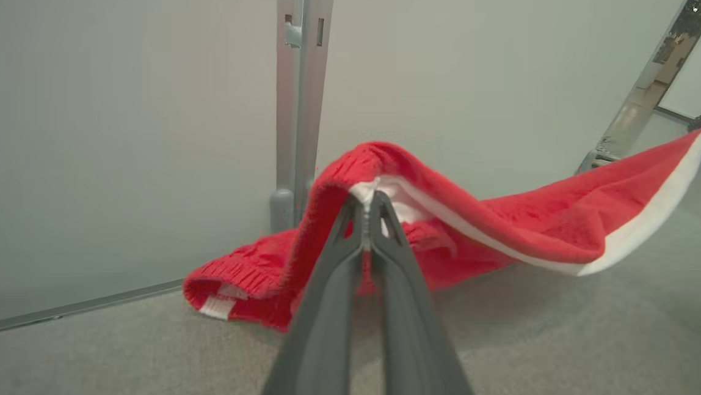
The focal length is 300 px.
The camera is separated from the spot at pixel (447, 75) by 50 cm.
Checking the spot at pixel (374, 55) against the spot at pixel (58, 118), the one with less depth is the spot at pixel (58, 118).
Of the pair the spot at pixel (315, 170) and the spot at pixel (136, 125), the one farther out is the spot at pixel (315, 170).
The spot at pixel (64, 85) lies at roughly 30 cm from the camera.
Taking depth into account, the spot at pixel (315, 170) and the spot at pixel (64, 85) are 32 cm apart.
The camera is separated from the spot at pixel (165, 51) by 32 cm.
